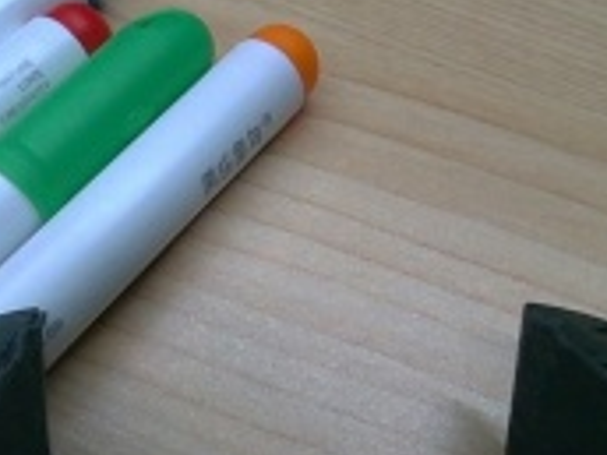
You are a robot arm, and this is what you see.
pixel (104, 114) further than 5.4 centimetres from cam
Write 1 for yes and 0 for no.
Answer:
1
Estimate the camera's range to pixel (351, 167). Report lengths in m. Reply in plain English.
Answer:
From the viewpoint of this photo, pixel (351, 167) is 0.14 metres away.
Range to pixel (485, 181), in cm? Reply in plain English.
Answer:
The distance from the camera to pixel (485, 181) is 14 centimetres.
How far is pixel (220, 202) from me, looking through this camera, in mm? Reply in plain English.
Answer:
The depth of pixel (220, 202) is 130 millimetres.
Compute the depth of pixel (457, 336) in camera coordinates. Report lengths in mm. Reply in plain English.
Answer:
Looking through the camera, pixel (457, 336) is about 120 millimetres away.
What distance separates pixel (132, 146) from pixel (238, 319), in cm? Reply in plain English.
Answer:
The segment joining pixel (132, 146) and pixel (238, 319) has a length of 3 centimetres.
